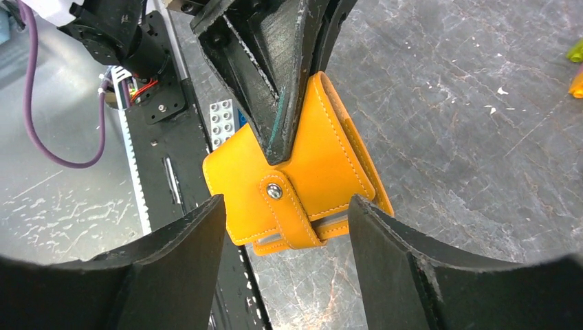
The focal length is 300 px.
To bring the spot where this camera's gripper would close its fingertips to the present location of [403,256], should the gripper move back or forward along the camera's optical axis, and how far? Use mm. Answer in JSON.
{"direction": "back", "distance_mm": 72}

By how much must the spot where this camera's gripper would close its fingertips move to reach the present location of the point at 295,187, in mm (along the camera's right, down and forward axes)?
(4, -5, 14)

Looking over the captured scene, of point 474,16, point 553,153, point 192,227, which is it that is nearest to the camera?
point 192,227

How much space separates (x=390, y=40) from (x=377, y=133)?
129 mm

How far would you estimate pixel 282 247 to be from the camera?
0.615 feet

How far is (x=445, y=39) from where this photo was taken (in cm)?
36.6

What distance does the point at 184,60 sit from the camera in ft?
1.524

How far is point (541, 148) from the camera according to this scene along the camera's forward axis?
0.313m

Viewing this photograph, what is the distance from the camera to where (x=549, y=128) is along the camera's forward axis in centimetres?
31.5

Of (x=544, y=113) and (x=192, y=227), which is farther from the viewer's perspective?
(x=544, y=113)

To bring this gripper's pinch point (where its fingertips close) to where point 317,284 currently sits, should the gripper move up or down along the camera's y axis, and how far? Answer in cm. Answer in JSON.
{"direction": "down", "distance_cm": 12.0}

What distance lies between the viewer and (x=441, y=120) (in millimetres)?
345

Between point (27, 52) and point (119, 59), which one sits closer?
point (119, 59)

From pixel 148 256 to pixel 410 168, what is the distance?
321 millimetres

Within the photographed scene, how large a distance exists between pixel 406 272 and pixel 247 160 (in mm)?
119

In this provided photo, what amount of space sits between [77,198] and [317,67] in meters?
0.465

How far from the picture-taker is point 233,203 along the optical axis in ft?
0.619

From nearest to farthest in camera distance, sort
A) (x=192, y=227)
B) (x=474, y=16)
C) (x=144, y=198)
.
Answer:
(x=192, y=227) < (x=474, y=16) < (x=144, y=198)

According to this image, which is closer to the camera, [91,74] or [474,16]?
[474,16]

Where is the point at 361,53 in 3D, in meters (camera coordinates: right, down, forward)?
(0.094, -0.147, 0.390)

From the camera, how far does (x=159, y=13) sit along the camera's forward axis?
48.9 cm

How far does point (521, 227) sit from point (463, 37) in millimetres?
229

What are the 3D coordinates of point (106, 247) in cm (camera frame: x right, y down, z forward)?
(-26.1, 11.6, 41.9)

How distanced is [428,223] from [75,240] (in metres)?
0.485

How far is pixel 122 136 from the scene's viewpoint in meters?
0.458

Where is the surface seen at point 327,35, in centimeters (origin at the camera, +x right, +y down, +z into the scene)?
(1.9, -6.5, 14.8)

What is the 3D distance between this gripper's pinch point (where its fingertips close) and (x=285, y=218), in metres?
0.023
